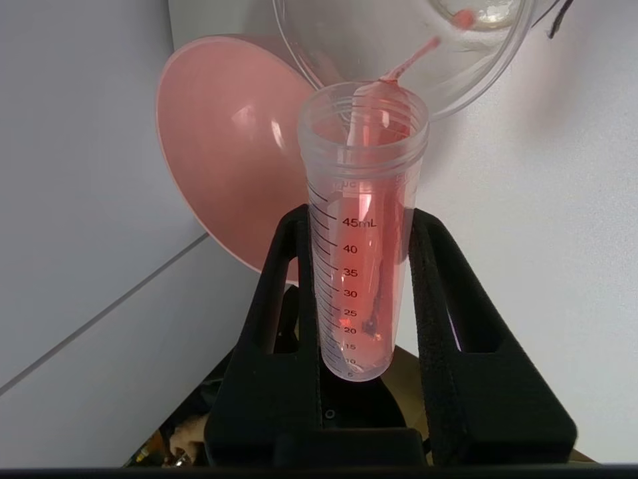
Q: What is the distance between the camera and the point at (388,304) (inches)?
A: Its depth is about 5.1 in.
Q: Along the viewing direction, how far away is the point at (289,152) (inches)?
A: Its depth is about 12.1 in.
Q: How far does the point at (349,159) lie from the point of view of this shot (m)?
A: About 0.098 m.
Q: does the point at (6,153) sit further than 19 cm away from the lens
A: yes
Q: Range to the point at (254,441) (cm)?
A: Estimated at 6.6 cm.
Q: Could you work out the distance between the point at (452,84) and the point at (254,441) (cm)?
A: roughly 21.4 cm
